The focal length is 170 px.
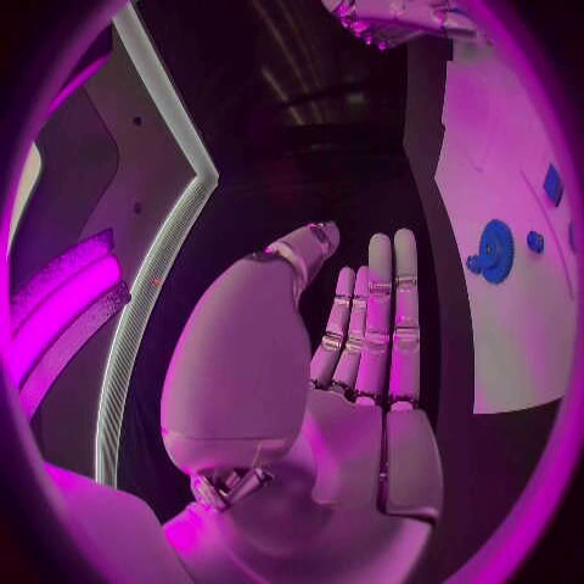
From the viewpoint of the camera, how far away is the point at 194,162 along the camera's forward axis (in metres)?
1.281

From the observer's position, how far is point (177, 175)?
3.872 ft
